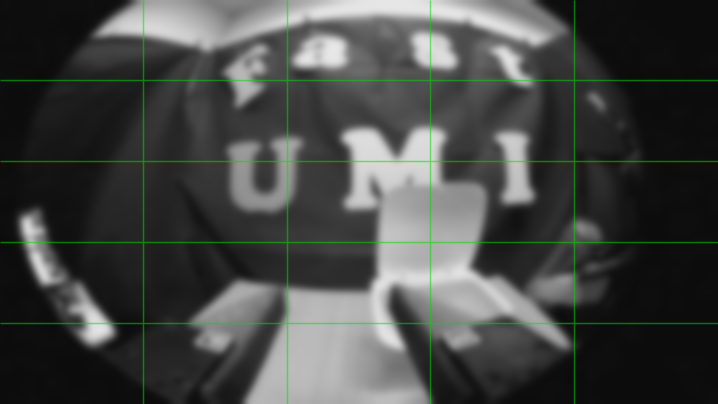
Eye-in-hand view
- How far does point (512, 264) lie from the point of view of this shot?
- 69.0 centimeters.
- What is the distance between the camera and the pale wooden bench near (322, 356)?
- 36.5 centimeters.
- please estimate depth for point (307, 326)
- 47.5 centimeters.
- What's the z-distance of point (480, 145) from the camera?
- 64.1 centimeters.
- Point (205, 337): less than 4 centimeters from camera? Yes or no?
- No.
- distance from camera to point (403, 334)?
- 10.1 centimeters.
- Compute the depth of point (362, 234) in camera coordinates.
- 67.7 centimeters.
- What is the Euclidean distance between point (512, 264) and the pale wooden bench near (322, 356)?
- 81.0 centimeters.
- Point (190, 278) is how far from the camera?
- 62.7 centimeters.
